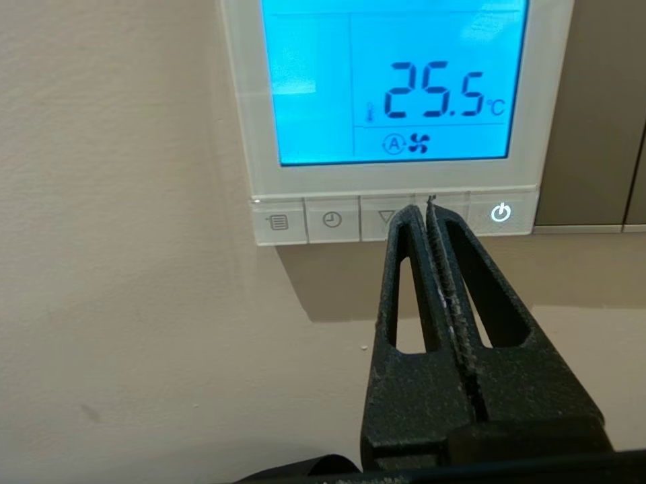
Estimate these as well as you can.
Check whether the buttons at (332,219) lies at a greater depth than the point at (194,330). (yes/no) no
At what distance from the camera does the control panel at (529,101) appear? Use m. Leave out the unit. 0.112
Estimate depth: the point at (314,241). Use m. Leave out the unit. 0.133
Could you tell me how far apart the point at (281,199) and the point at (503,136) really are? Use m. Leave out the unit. 0.065
